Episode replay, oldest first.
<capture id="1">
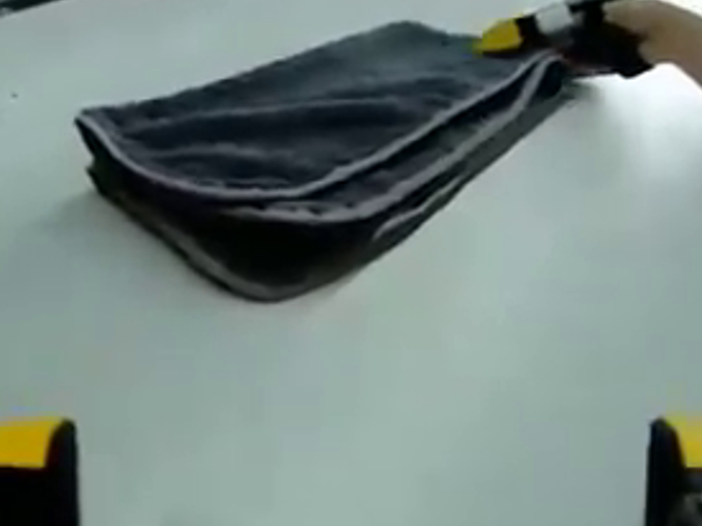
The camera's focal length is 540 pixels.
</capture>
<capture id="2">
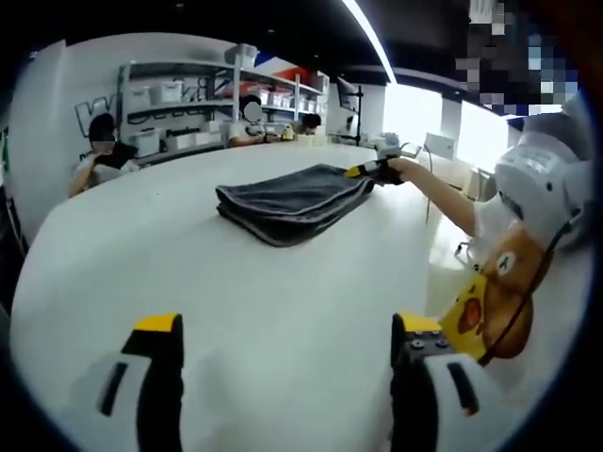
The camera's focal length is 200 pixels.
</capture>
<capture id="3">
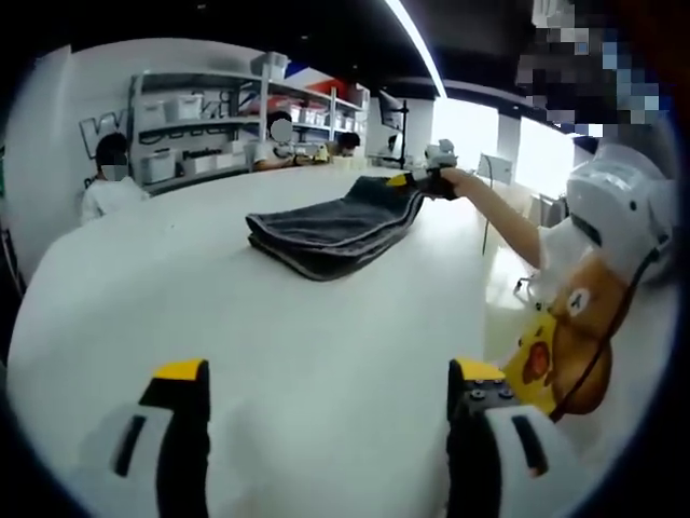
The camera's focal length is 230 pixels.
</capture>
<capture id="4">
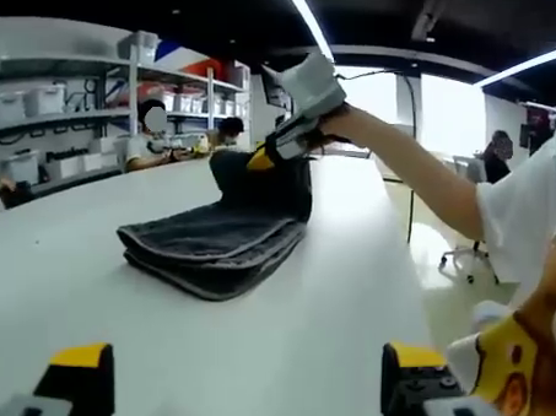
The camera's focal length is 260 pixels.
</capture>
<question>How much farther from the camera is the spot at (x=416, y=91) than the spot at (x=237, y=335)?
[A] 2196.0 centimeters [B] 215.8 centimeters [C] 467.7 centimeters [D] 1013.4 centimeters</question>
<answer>C</answer>
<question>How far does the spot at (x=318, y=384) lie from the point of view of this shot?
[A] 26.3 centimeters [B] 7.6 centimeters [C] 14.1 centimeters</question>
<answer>C</answer>
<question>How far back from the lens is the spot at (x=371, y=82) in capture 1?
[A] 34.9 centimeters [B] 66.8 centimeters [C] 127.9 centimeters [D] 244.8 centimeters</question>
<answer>A</answer>
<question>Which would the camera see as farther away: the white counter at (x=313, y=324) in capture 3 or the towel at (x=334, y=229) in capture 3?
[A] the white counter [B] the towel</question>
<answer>B</answer>
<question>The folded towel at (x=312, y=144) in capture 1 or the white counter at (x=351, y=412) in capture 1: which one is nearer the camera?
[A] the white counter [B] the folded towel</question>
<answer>A</answer>
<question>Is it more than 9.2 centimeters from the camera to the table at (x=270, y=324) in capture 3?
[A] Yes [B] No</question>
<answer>A</answer>
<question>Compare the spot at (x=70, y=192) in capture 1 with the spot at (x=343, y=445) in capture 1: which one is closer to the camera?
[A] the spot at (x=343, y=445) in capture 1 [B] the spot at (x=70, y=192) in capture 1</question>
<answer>A</answer>
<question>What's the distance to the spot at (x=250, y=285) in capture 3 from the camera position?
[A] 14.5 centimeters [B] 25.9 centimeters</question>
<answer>B</answer>
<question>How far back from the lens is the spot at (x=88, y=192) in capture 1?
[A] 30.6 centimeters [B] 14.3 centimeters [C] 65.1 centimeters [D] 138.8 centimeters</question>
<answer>A</answer>
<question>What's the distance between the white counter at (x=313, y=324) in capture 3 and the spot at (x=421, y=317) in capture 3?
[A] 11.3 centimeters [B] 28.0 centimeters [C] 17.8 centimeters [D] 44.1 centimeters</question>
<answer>A</answer>
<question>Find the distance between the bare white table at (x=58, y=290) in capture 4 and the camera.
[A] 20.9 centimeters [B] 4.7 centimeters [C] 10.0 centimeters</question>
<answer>A</answer>
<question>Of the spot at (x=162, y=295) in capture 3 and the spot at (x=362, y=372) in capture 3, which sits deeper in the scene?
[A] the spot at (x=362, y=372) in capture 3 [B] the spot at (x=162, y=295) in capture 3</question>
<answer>B</answer>
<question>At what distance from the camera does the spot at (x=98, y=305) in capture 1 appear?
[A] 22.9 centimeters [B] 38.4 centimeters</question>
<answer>A</answer>
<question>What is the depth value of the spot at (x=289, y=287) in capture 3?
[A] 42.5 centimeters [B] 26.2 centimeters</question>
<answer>B</answer>
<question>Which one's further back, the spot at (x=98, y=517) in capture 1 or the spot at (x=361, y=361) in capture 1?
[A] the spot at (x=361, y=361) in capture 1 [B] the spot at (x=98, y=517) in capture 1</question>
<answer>A</answer>
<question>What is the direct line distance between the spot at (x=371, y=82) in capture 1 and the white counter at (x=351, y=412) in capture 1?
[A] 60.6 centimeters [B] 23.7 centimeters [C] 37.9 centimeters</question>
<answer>B</answer>
